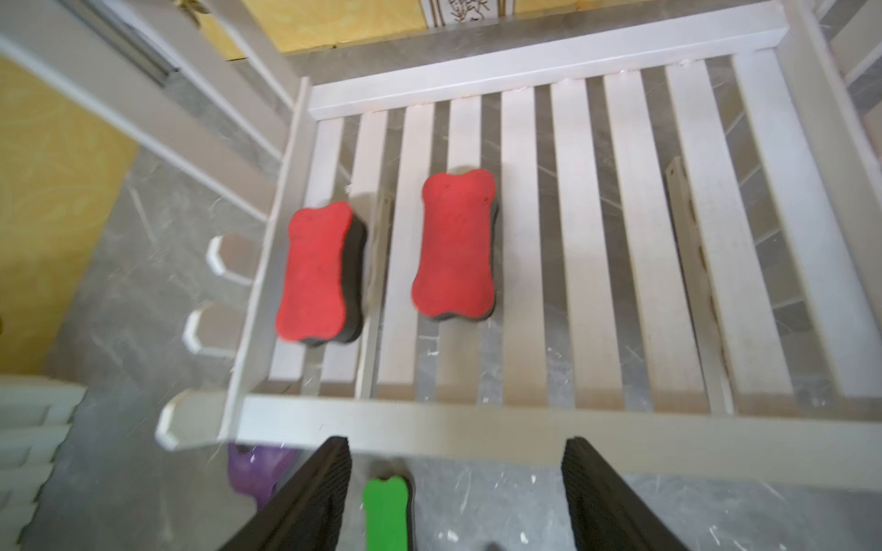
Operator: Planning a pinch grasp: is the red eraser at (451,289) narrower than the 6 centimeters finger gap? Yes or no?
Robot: yes
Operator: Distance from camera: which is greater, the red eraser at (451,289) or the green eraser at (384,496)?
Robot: the green eraser
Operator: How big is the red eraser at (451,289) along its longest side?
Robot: about 68 millimeters
